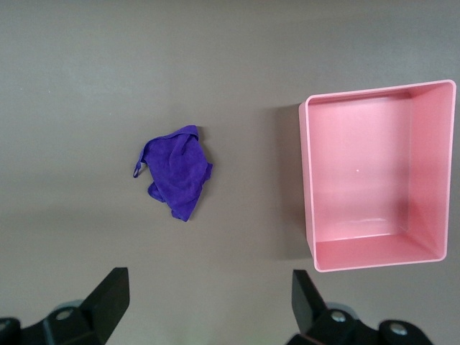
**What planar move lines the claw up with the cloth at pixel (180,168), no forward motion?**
8.8 centimeters left, then 2.4 centimeters up

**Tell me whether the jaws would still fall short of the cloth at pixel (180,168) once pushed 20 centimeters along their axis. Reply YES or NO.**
YES

